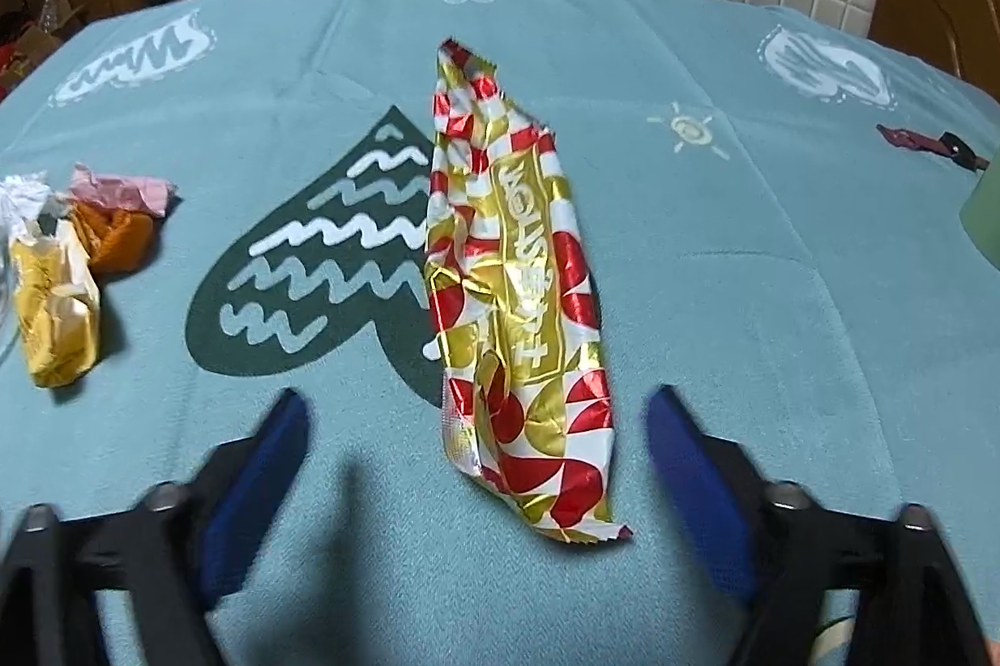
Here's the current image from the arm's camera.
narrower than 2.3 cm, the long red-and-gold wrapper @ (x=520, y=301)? nope
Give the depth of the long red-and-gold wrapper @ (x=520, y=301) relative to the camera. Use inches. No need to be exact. Depth: 6 in.
